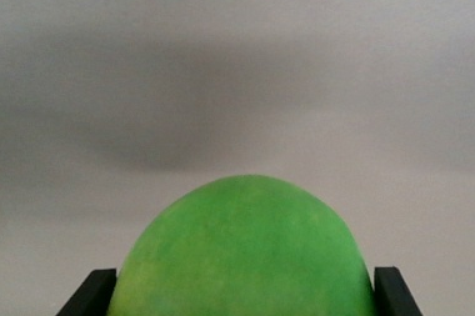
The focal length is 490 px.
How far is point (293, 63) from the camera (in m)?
0.264
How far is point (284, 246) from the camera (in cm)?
12.4
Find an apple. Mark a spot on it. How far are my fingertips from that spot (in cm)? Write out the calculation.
Where the fingertips would meet: pixel (245, 280), depth ≈ 16.4 cm
Apple: pixel (243, 302), depth ≈ 11.3 cm
Ahead = object depth - fingertip depth = 11.3 - 16.4 = -5.1 cm
Right of the fingertips ≈ 0.3 cm
Down from the fingertips ≈ -1.3 cm
Total distance = √(ahead² + right² + down²) = √((-5.1)² + 0.3² + (-1.3)²) = 5.3 cm
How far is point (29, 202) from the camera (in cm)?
32.9
